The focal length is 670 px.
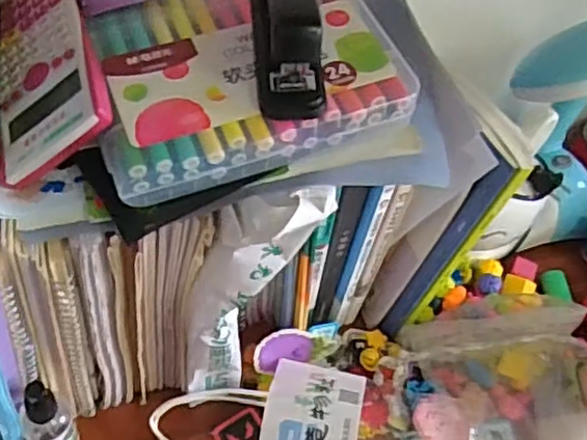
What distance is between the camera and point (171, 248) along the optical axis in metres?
0.434

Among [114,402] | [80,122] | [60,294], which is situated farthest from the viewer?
[114,402]

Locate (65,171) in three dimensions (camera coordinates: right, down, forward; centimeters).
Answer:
(-13.9, -3.0, 40.3)

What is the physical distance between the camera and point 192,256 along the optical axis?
1.457 feet

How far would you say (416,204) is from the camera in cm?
52.5

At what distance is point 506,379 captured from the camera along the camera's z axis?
2.146ft

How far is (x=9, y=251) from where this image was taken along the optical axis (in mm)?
385

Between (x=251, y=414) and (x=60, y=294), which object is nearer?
(x=60, y=294)

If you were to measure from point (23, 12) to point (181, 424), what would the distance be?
368 millimetres

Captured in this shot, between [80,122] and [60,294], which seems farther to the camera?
[60,294]

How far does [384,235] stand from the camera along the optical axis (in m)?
0.551

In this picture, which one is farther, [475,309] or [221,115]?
[475,309]

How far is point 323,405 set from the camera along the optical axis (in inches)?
22.31

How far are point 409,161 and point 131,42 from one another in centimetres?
19.6

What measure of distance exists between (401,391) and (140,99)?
381 mm

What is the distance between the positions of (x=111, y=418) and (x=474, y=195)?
36.2 centimetres

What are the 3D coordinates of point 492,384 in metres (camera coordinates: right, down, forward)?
(0.189, 0.157, 0.656)

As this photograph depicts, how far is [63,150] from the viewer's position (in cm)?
37.1

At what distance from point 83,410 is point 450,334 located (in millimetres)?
339

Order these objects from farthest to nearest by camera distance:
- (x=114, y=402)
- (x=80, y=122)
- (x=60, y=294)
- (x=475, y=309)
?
(x=475, y=309), (x=114, y=402), (x=60, y=294), (x=80, y=122)

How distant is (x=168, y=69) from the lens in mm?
398

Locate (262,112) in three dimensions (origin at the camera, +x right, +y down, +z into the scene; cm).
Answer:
(-1.8, -6.2, 38.7)

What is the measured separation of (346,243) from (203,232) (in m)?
0.164
